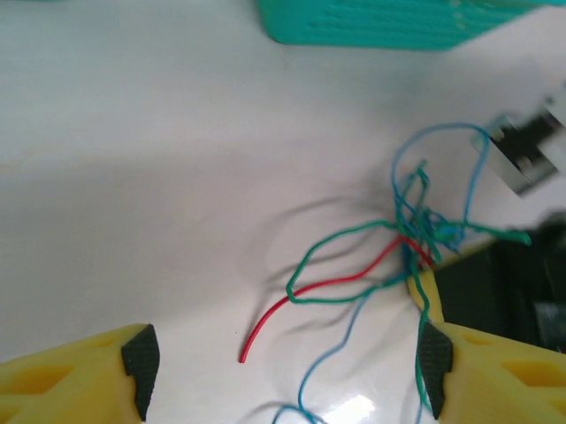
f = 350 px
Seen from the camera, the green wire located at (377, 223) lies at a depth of 244 millimeters.
